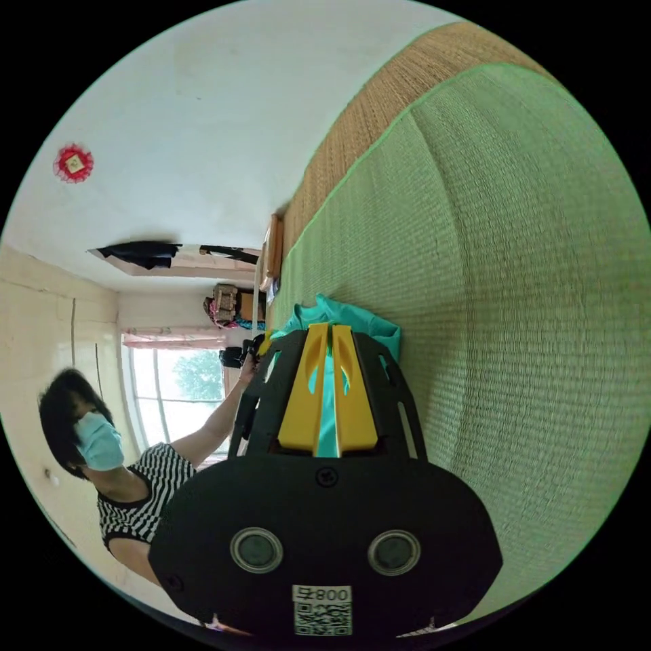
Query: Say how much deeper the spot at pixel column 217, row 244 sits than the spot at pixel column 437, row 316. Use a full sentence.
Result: From the viewpoint, the spot at pixel column 217, row 244 is farther than the spot at pixel column 437, row 316 by approximately 3.8 ft.
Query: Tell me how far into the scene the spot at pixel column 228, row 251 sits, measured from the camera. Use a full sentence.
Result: Measured from the camera, the spot at pixel column 228, row 251 is 4.7 ft away.
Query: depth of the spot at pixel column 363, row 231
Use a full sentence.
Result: Along the camera's viewing axis, the spot at pixel column 363, row 231 is 1.0 ft out.
